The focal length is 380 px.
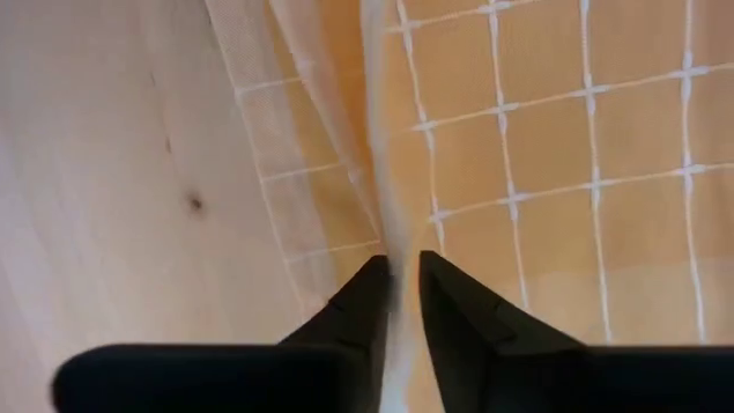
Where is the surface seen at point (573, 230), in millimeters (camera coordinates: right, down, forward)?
(84, 10, 150)

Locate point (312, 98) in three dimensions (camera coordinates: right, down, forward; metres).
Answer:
(-0.020, -0.040, 0.141)

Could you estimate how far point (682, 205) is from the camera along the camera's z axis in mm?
147

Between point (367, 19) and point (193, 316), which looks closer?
point (367, 19)

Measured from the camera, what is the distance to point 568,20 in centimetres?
13.2

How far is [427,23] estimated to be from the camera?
0.436 ft

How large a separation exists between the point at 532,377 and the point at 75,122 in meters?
0.173

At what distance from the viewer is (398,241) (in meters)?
0.151

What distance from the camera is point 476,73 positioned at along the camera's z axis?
13.7 cm

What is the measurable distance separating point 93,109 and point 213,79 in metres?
0.049

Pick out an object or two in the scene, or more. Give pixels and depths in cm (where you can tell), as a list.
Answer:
- cloth [401, 262]
- towel [387, 223]: 15.0 cm

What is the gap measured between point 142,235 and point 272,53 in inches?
3.57

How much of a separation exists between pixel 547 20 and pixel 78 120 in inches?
7.04

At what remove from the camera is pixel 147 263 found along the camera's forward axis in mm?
157

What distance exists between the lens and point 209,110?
0.142 metres

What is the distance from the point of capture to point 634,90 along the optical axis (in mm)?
138
